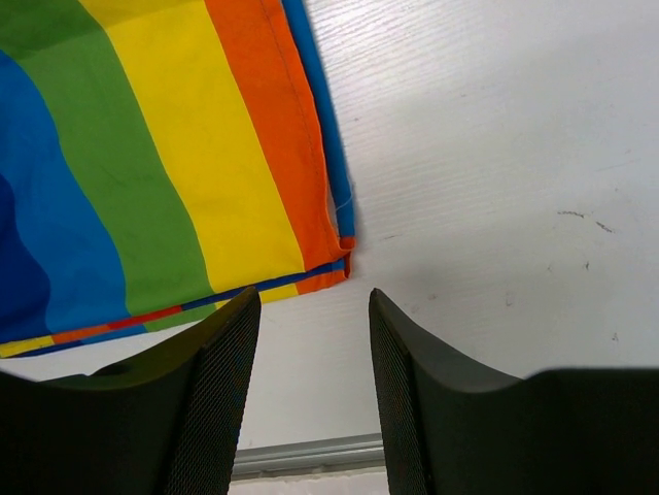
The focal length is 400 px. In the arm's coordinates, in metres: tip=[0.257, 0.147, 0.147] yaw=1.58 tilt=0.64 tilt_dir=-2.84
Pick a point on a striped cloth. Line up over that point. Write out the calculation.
Striped cloth: pixel (168, 175)
Spot straight below the gripper: (362, 225)
Gap right in the image ≈ -0.134 m
Gap up in the image ≈ 0.032 m
Image right, in the arm's axes = (cos(yaw), sin(yaw)) = (cos(1.58), sin(1.58)) = (-0.009, 1.000)
Image up, in the arm's axes = (-sin(yaw), cos(yaw)) = (-1.000, -0.009)
Move = gap right × image right + gap up × image up = -0.134 × (-0.009, 1.000) + 0.032 × (-1.000, -0.009) = (-0.031, -0.134) m
Target = tip + move = (0.257, 0.147) + (-0.031, -0.134) = (0.226, 0.013) m
Length of the move = √((-0.031)² + (-0.134)²) = 0.138 m
Lined up to begin with (within 0.02 m)? 0.138 ≥ 0.02, so no
